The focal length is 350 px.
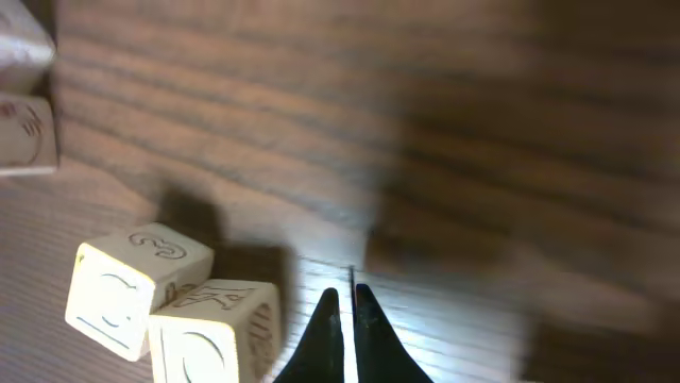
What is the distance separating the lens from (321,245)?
11.7cm

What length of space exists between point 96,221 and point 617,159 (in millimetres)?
184

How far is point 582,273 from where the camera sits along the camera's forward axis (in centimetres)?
9.7

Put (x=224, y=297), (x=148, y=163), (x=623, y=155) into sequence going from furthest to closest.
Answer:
(x=148, y=163) > (x=224, y=297) > (x=623, y=155)

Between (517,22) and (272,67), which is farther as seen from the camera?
(272,67)

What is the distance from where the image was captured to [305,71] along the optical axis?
0.112m

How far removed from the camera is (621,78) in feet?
0.293

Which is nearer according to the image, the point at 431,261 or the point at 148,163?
the point at 431,261

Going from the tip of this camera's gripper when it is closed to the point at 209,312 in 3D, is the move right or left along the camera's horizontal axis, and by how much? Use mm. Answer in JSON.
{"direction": "left", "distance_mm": 38}

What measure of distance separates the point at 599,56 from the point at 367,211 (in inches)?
2.99

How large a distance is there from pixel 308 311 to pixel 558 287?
3.08 inches

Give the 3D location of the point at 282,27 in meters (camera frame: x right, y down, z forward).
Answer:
(-0.018, -0.053, 0.112)

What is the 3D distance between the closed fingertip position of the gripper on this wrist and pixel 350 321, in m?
0.023

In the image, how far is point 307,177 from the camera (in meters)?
0.115

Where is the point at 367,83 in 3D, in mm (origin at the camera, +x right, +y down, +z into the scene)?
(9, -33, 107)

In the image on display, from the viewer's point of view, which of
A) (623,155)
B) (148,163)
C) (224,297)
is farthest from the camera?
(148,163)

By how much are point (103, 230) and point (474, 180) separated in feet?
0.474

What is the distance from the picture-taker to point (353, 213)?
11.3cm

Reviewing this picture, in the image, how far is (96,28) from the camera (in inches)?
5.21

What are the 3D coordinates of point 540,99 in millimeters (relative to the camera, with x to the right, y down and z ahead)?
(56, -25, 95)

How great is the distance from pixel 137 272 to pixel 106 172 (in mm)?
58

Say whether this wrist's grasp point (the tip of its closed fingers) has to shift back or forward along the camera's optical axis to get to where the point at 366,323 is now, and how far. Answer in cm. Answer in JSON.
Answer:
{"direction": "back", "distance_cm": 2.2}

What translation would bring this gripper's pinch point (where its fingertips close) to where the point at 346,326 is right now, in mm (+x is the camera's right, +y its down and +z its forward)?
(2, -6, -21)

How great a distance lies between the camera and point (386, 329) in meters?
0.069

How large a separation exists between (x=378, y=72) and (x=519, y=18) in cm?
4.1

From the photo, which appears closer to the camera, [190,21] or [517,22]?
[517,22]

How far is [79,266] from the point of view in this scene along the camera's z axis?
108 millimetres
